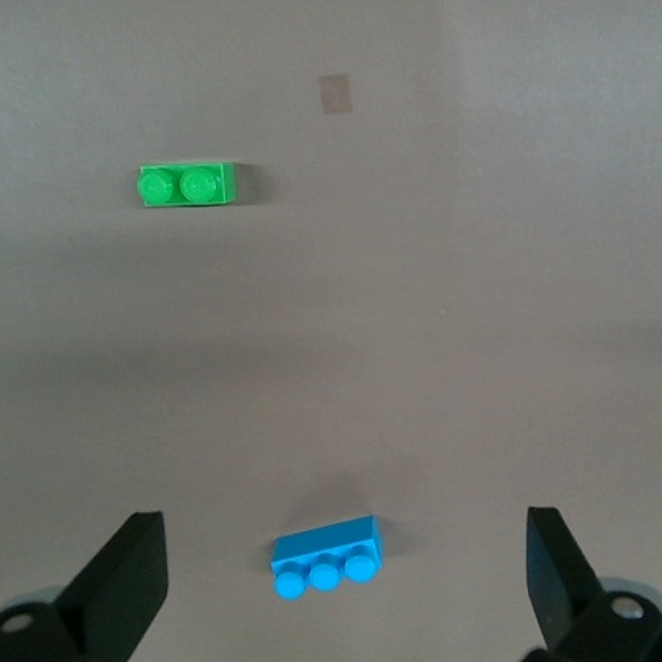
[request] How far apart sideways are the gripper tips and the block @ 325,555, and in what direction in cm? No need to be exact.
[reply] 5 to the left
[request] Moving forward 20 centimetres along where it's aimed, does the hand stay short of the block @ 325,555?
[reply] yep
